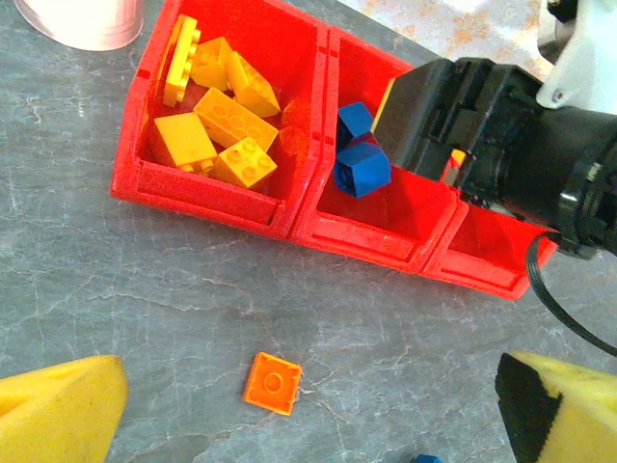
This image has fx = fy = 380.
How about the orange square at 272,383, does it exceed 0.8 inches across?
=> yes
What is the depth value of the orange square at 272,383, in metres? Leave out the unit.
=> 0.25
